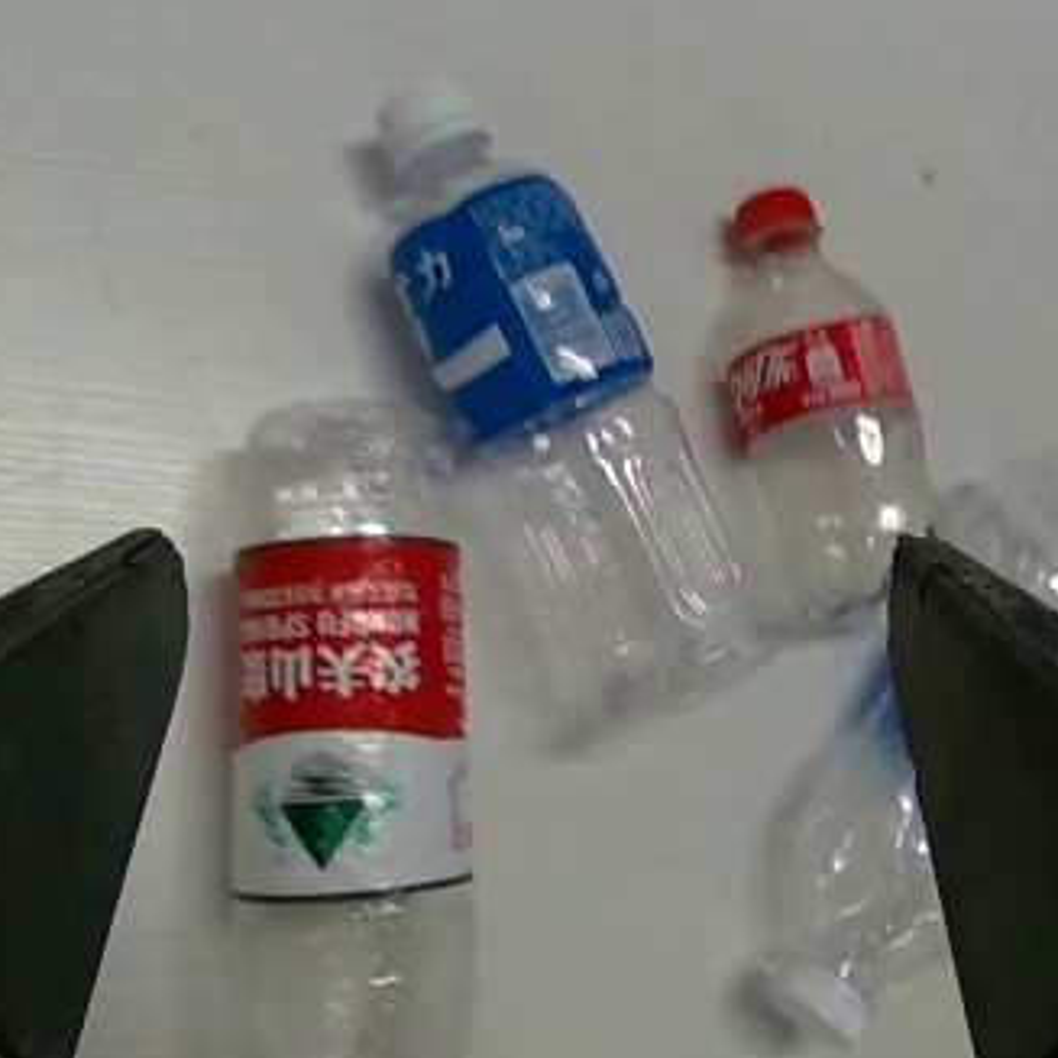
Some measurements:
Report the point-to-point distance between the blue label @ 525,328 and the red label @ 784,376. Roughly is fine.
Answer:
11 centimeters.
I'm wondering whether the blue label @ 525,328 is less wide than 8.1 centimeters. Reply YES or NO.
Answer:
YES.
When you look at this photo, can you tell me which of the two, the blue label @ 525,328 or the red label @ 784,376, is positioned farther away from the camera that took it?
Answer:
The red label.
